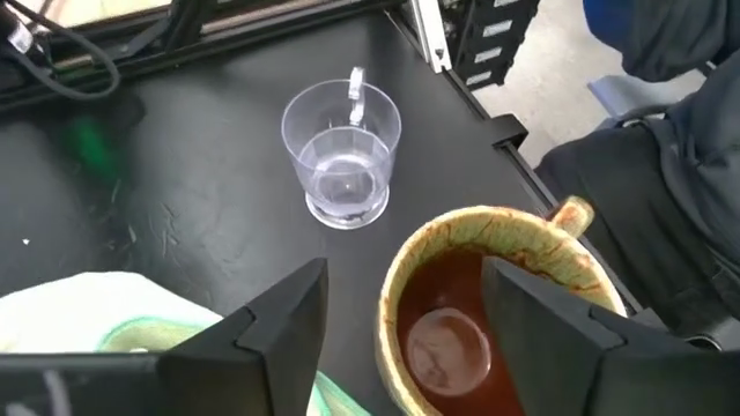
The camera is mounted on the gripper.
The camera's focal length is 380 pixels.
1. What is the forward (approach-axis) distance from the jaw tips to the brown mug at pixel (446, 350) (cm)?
Approximately 10.4 cm.
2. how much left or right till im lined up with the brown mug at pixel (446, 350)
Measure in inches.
1.5 in right or so.
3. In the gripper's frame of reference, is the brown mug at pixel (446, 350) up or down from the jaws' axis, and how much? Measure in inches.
It's 4.5 in down.
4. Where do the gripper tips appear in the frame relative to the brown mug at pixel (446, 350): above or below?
In the frame, the gripper tips are above the brown mug at pixel (446, 350).
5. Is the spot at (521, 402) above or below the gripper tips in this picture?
In the picture, the spot at (521, 402) is below the gripper tips.
